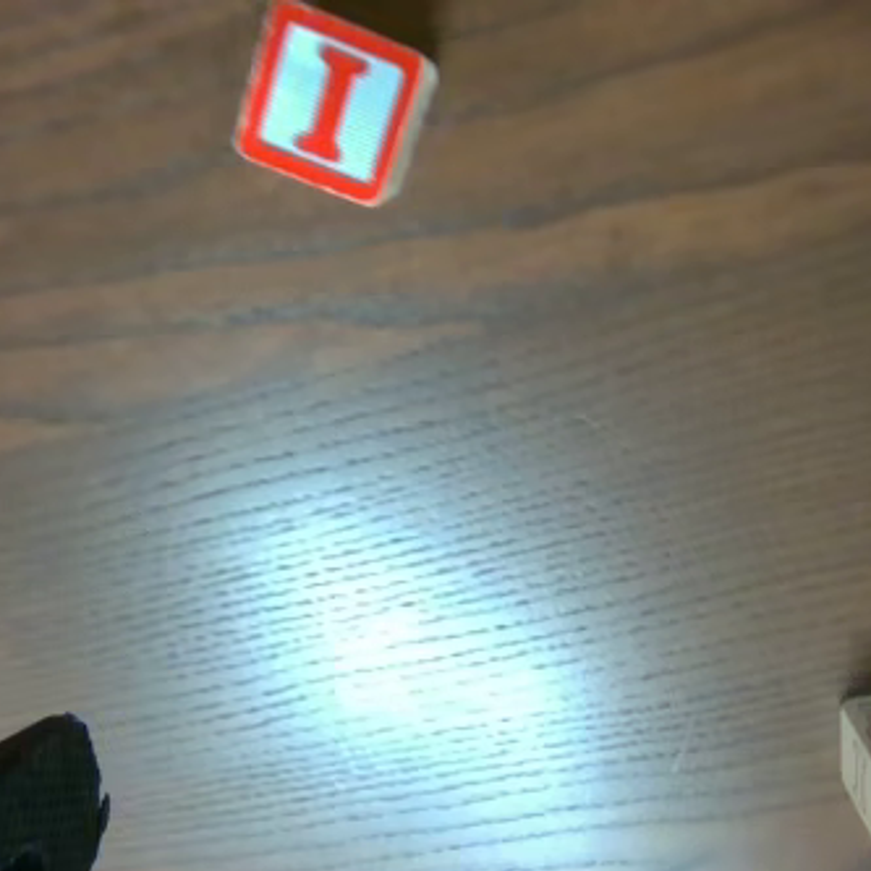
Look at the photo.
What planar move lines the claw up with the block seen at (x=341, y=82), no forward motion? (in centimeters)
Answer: 2.9 cm to the left and 7.1 cm up
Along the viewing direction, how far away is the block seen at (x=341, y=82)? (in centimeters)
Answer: about 15.9 cm
